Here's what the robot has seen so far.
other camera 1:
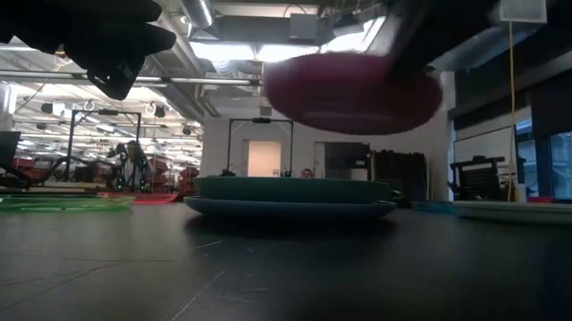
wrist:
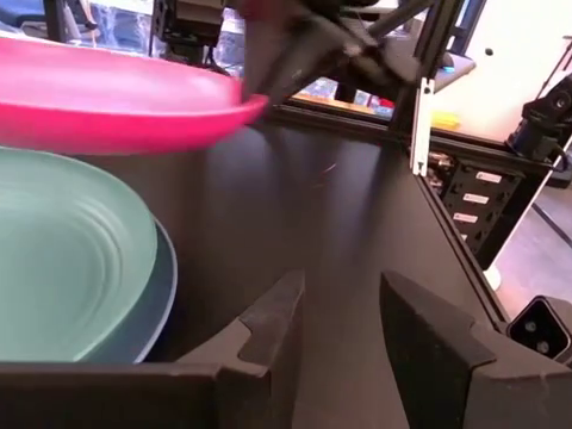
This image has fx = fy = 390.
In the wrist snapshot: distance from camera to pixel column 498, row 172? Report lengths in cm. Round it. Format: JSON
{"answer_cm": 65}

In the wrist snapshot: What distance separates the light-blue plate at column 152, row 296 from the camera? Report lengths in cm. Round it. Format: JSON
{"answer_cm": 24}

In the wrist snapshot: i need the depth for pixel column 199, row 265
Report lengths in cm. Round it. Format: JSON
{"answer_cm": 31}

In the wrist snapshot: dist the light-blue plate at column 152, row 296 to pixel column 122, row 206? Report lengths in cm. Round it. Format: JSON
{"answer_cm": 9}

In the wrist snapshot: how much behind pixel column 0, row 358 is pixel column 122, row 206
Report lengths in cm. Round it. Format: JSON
{"answer_cm": 9}

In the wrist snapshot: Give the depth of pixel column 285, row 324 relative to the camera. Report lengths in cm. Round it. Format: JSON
{"answer_cm": 7}

